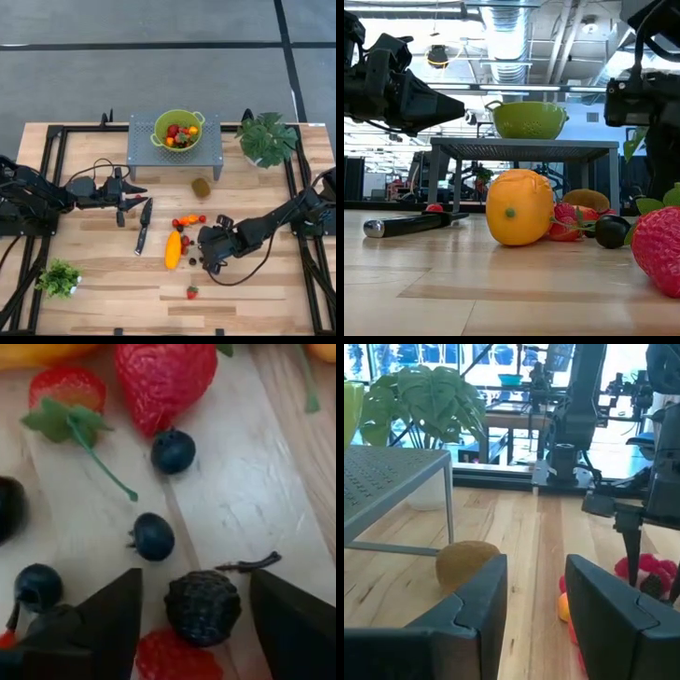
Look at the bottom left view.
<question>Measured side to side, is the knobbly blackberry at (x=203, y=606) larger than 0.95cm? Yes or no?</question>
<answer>Yes.</answer>
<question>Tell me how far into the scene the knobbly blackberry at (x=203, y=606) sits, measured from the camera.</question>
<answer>Depth: 97mm.</answer>
